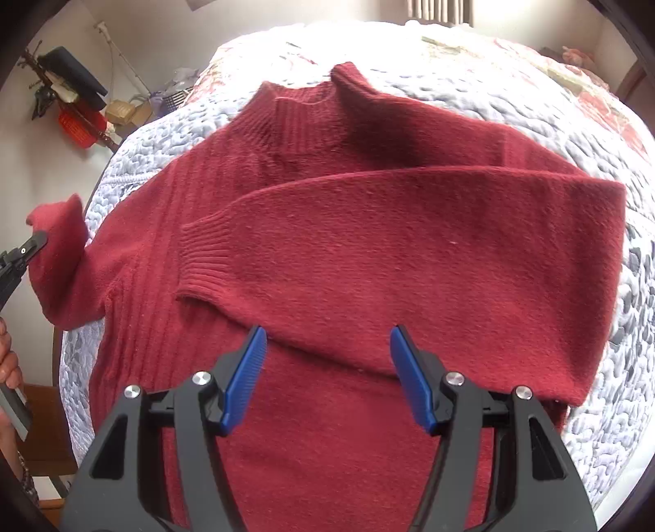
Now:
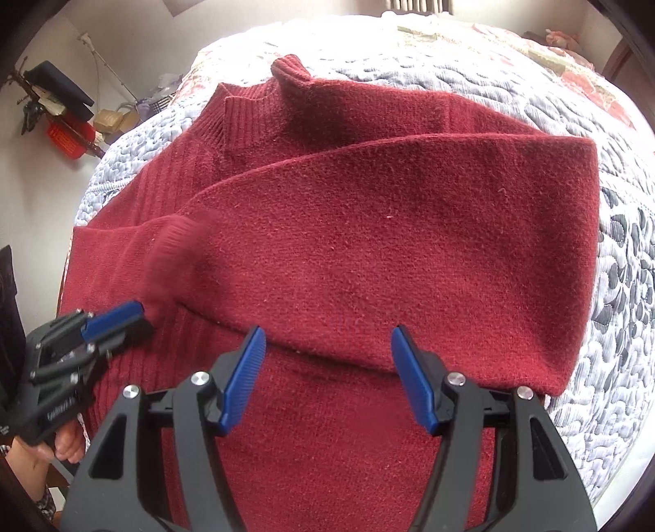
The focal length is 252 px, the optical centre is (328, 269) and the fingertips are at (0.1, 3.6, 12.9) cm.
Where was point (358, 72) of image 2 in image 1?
[415, 90]
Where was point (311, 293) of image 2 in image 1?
[376, 312]
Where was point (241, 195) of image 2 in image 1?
[296, 205]
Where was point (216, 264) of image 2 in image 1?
[266, 275]
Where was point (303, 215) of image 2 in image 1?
[367, 233]
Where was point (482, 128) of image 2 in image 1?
[532, 163]
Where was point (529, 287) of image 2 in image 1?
[564, 312]
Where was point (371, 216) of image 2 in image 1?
[436, 240]
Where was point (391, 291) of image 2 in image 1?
[453, 313]
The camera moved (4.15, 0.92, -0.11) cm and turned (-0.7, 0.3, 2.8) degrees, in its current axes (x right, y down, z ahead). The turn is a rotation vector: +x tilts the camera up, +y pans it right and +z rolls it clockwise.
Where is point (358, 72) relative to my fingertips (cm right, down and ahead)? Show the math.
Match in image 1: (415, 90)
Lens distortion: too large to triangulate
Estimated depth ≈ 16.7 cm
Right of the camera ≈ 2.6 cm
Down from the camera ≈ -17.0 cm
From the fingertips = (right, down, depth) - fingertips = (2.6, -17.0, 16.7) - (0.1, 3.6, 12.9) = (2.5, -20.6, 3.8) cm
Between the fingers? no
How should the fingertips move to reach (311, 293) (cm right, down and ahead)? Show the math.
Match in image 1: (376, 312)
Lens distortion: small
Without the rotation = (376, 312) rotated by (0.7, -0.3, -2.8) degrees = (377, 306)
Shift in x = 377 - 311 = 66 px
Pixels from centre = 377 - 328 = 49 px
Depth = (focal length × move right - pixels from centre × move ahead) / shift = (252 × 4.15 - 49 × (-0.11)) / 66 = (1045.8 - (-5.39)) / 66 = 1051.19 / 66 = 15.9 cm
Right of the camera = (x - centre x) × depth / focal length = (311 - 328) × 15.9 / 252 = -1.1 cm
Down from the camera = (y - centre y) × depth / focal length = (293 - 269) × 15.9 / 252 = 1.5 cm
From the fingertips = (right, down, depth) - fingertips = (-1.1, 1.5, 15.9) - (0.1, 3.6, 12.9) = (-1.2, -2.1, 3.0) cm
Between the fingers? no
